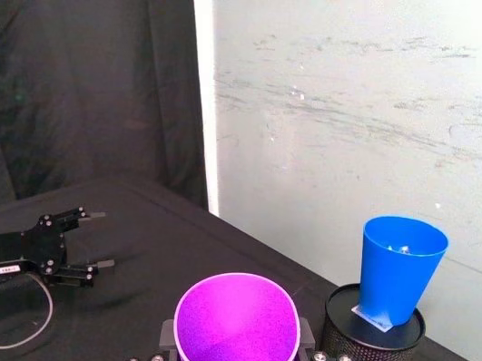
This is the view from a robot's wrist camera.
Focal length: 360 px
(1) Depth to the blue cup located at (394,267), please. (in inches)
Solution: roughly 10.9 in
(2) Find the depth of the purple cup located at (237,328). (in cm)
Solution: roughly 17.3 cm
